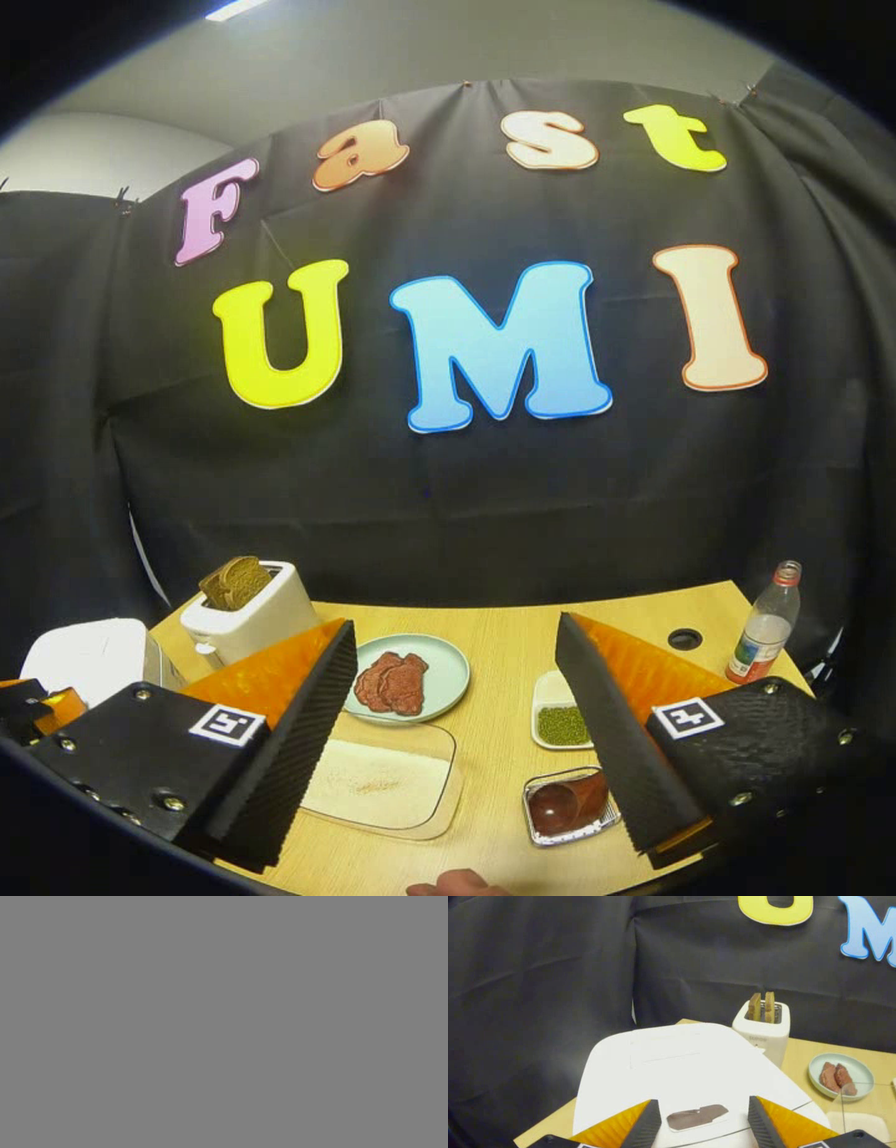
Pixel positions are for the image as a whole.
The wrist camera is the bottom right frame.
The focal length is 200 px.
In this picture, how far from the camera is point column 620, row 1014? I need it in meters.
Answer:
That's 0.989m.
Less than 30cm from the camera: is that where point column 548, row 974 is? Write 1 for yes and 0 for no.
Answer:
0
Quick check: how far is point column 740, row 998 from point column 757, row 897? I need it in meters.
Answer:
0.512m
